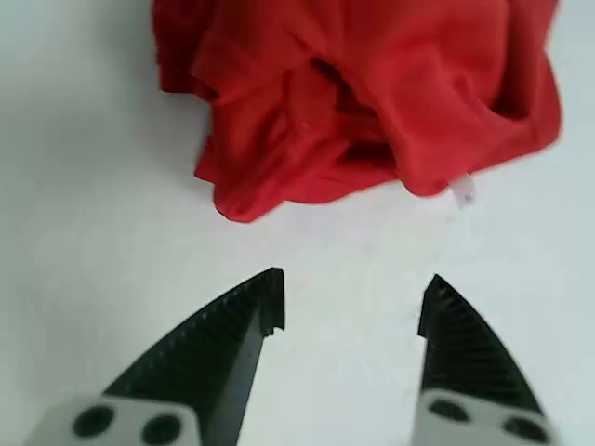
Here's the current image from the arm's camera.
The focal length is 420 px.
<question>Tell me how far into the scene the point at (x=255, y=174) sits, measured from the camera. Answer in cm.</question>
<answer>18.1 centimeters</answer>
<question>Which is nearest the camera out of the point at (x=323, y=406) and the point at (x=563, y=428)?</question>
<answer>The point at (x=323, y=406)</answer>
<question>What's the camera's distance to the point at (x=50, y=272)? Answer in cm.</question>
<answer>18.9 centimeters</answer>
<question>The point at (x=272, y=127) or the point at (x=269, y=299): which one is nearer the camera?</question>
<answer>The point at (x=269, y=299)</answer>
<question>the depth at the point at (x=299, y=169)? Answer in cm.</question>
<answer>18.6 centimeters</answer>
